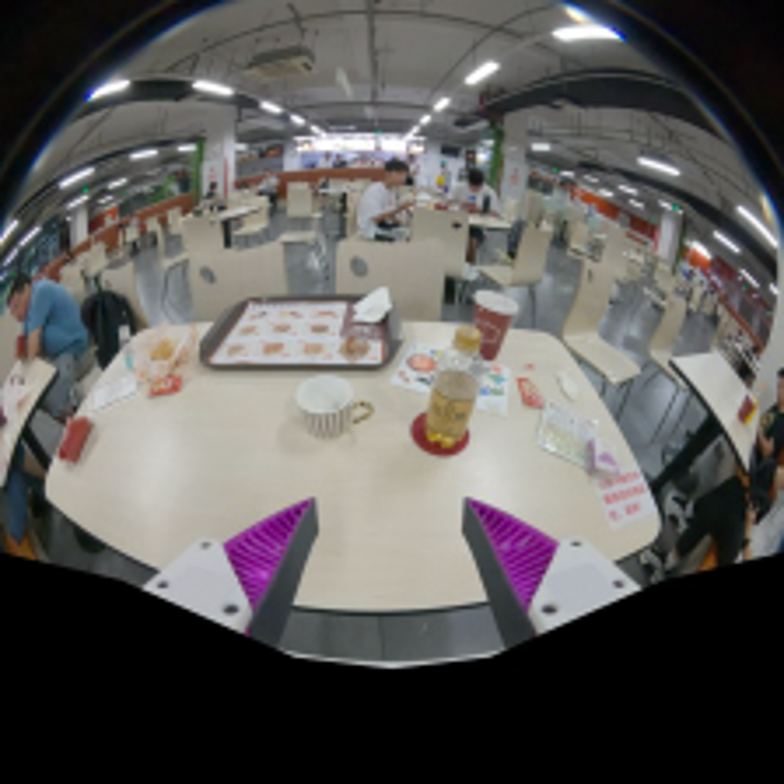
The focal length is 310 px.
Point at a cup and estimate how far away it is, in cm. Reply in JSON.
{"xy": [327, 407], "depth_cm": 42.5}
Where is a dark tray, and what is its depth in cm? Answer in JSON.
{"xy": [390, 327], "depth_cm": 62.7}
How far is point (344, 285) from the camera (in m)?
0.879
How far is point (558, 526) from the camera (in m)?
0.340
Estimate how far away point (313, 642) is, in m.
0.733
